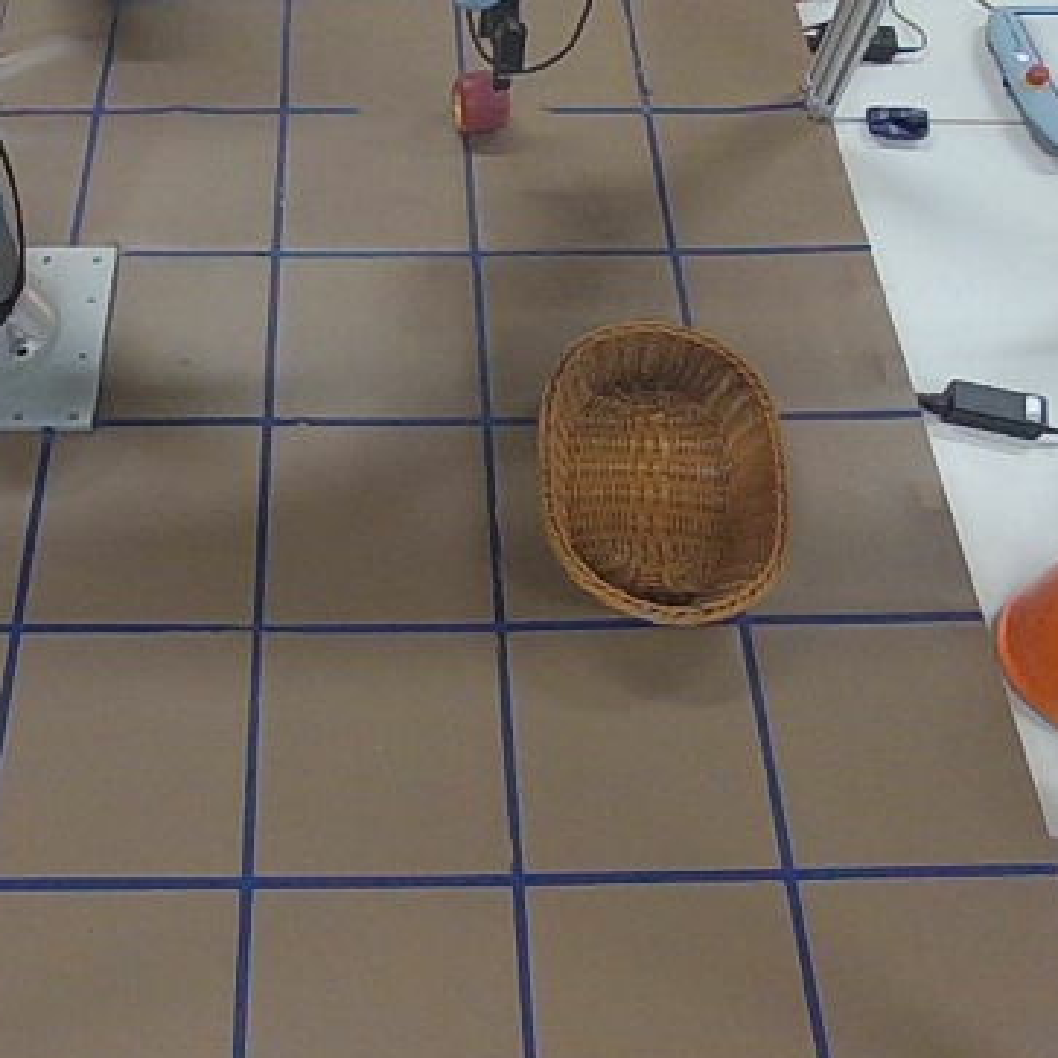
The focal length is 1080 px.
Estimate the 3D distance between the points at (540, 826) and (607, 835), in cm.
6.0
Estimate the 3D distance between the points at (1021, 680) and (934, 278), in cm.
55.1
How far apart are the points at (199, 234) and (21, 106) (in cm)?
33.9
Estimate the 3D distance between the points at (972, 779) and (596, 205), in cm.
75.2
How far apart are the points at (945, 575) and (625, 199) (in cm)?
57.6
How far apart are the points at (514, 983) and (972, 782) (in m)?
0.46
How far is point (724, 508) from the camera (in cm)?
110.4
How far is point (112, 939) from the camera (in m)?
0.93
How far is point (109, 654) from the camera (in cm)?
105.2
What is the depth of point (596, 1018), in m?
0.89
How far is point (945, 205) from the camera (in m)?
1.44
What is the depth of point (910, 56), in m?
1.57
